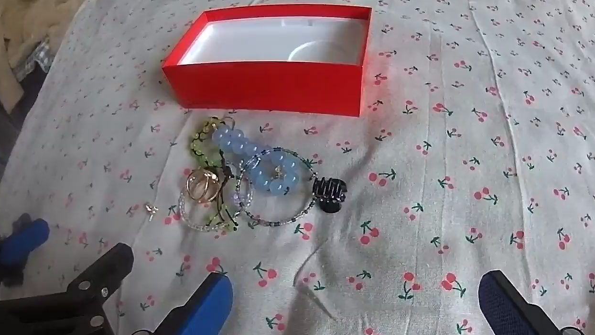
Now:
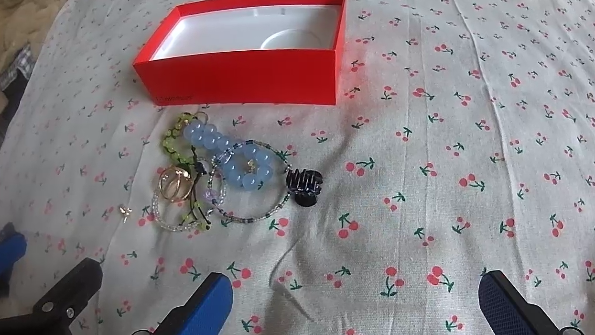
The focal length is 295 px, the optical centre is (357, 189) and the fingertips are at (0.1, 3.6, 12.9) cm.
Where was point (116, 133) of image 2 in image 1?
[142, 132]
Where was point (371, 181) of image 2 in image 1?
[392, 191]
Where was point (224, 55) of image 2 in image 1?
[252, 64]
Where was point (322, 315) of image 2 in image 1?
[344, 314]
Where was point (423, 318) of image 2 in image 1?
[436, 321]
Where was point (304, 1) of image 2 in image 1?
[330, 14]
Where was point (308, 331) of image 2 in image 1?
[329, 329]
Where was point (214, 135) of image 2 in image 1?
[242, 141]
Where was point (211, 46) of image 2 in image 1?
[239, 54]
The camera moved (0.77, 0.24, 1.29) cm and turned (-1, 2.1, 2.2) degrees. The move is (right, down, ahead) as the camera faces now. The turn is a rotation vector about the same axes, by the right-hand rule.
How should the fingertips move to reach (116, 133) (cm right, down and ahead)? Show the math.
Match in image 1: (142, 132)
Lens distortion: too large to triangulate
Depth ≈ 20.7 cm
Right of the camera ≈ -22.9 cm
Down from the camera ≈ -5.4 cm
From the fingertips = (right, down, depth) - fingertips = (-22.9, -5.4, 20.7) - (0.1, 3.6, 12.9) = (-23.0, -9.0, 7.8) cm
Is that point where the fingertips would close? no
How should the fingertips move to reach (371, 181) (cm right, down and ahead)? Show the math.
Match in image 1: (392, 191)
Lens distortion: small
Corrected for the turn = (392, 191) rotated by (1, -2.1, -2.2) degrees = (381, 185)
Disparity in x = 381 - 371 = 10 px
Pixels from centre = 381 - 357 = 24 px
Depth = (focal length × move right - pixels from centre × move ahead) / disparity = (295 × 0.77 - 24 × 1.29) / 10 = (227.15 - 30.96) / 10 = 196.19 / 10 = 19.6 cm
Right of the camera = (x - centre x) × depth / focal length = (371 - 357) × 19.6 / 295 = 0.9 cm
Down from the camera = (y - centre y) × depth / focal length = (181 - 189) × 19.6 / 295 = -0.5 cm
From the fingertips = (right, down, depth) - fingertips = (0.9, -0.5, 19.6) - (0.1, 3.6, 12.9) = (0.8, -4.1, 6.7) cm
Is that point where the fingertips would close? no
